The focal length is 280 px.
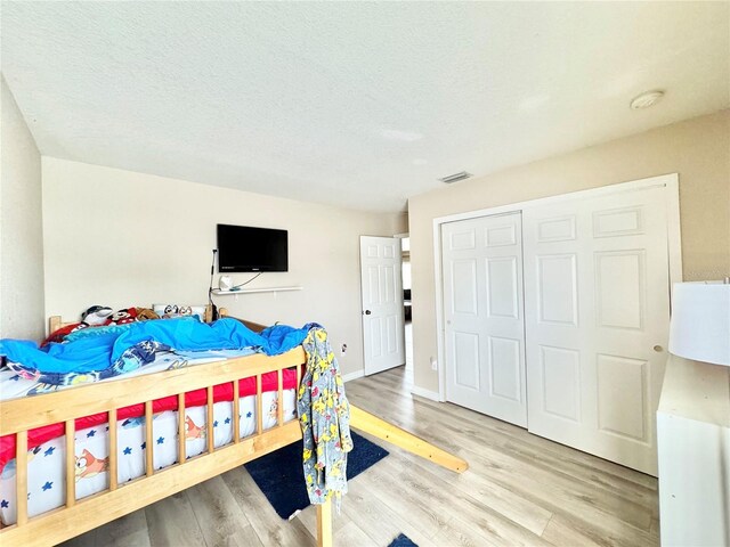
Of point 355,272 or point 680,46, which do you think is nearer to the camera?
point 680,46

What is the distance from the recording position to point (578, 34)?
1.08m

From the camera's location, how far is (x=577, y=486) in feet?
5.89

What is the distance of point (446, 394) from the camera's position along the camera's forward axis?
9.88 ft

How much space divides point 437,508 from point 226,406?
4.54ft

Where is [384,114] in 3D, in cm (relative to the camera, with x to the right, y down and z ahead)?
(11, -90, 158)

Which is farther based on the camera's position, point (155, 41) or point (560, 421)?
point (560, 421)

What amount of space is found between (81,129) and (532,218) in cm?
320

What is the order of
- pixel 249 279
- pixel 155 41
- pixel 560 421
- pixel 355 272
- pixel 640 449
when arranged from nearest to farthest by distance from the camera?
pixel 155 41 → pixel 640 449 → pixel 560 421 → pixel 249 279 → pixel 355 272

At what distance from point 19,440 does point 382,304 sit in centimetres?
360

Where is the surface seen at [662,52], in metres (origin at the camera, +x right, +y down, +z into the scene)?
(1.25, -0.93, 1.18)

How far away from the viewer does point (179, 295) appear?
99.2 inches

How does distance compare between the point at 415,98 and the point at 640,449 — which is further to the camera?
the point at 640,449

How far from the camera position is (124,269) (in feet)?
7.45

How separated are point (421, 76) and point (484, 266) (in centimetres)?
188

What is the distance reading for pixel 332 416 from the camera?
1.27 m

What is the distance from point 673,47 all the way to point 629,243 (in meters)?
1.20

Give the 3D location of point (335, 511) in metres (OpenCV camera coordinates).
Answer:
(-0.17, 1.42, 1.66)

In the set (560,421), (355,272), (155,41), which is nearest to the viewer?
(155,41)

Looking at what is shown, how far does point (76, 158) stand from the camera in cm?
205

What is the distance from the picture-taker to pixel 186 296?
2.55m

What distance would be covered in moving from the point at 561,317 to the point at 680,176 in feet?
3.78

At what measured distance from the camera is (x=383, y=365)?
13.5ft
